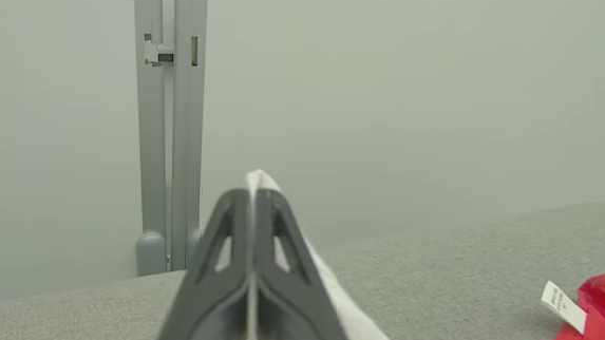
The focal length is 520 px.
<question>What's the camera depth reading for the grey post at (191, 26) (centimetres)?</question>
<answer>About 59 centimetres.</answer>
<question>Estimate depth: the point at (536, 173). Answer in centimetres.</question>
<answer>About 98 centimetres.</answer>
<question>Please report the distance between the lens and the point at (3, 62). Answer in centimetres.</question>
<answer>About 52 centimetres.</answer>
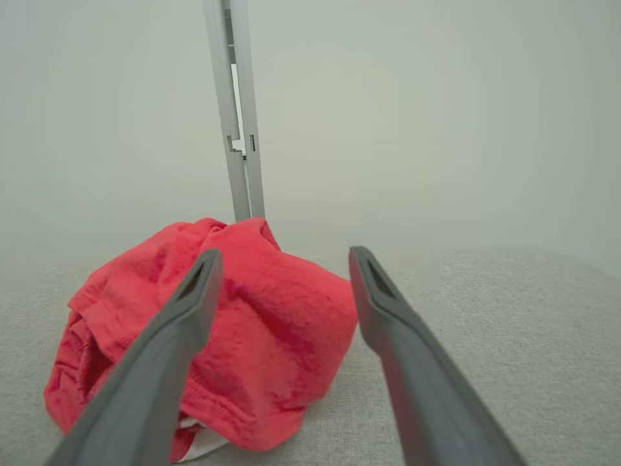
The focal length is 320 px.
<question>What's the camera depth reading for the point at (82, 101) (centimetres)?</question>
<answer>About 66 centimetres.</answer>
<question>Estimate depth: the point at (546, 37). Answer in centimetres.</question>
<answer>About 62 centimetres.</answer>
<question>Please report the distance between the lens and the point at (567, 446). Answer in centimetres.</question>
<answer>About 21 centimetres.</answer>
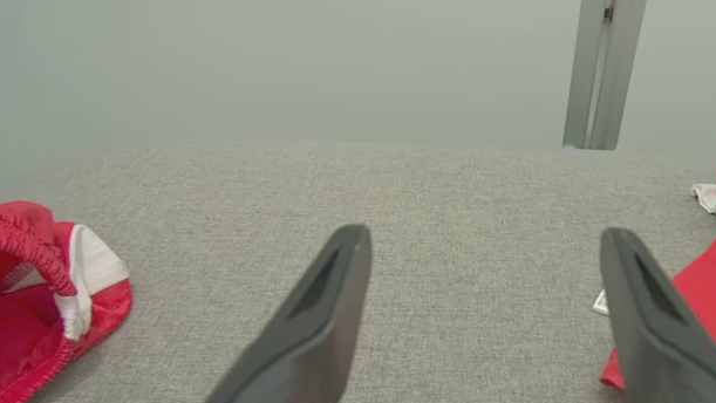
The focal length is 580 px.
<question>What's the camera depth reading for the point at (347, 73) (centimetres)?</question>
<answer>About 78 centimetres.</answer>
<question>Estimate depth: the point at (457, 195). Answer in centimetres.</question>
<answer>About 39 centimetres.</answer>
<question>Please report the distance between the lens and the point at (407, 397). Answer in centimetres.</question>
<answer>About 24 centimetres.</answer>
